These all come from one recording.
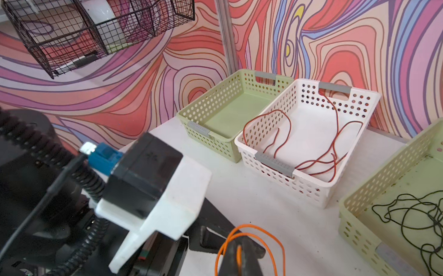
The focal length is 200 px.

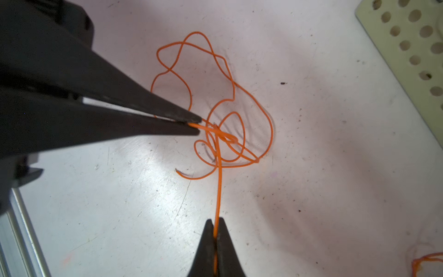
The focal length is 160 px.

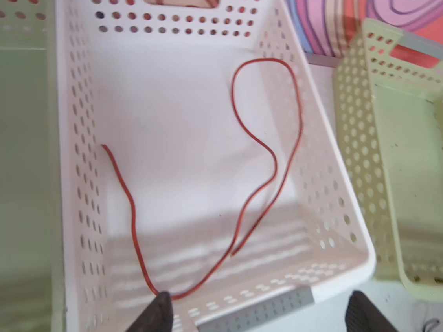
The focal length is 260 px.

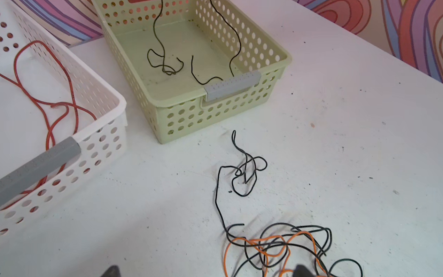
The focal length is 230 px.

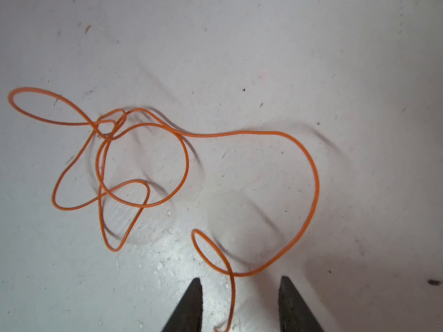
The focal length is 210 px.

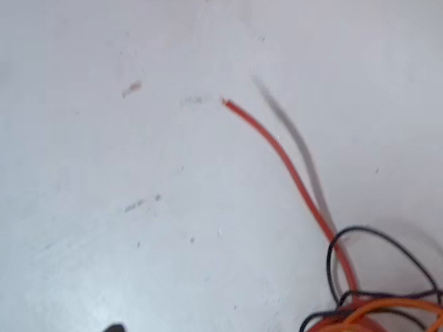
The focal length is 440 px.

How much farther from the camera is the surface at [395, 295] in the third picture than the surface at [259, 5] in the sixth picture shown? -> 1.8 inches
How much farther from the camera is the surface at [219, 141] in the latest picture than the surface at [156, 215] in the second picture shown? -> 2.0 inches
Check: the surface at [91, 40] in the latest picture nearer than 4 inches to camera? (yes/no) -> no
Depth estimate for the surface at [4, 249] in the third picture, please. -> 9.2 inches
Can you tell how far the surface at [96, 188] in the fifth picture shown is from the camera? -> 6.6 inches
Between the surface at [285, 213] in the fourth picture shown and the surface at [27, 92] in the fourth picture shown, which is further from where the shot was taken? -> the surface at [27, 92] in the fourth picture shown
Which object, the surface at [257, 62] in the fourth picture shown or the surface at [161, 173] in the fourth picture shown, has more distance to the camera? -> the surface at [257, 62] in the fourth picture shown
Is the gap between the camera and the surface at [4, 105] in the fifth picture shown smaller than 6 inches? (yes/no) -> no
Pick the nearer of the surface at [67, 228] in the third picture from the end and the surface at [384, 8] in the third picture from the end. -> the surface at [67, 228] in the third picture from the end
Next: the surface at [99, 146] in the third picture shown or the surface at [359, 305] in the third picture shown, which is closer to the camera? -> the surface at [359, 305] in the third picture shown
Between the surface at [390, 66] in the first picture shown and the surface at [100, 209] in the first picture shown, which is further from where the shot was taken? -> the surface at [390, 66] in the first picture shown
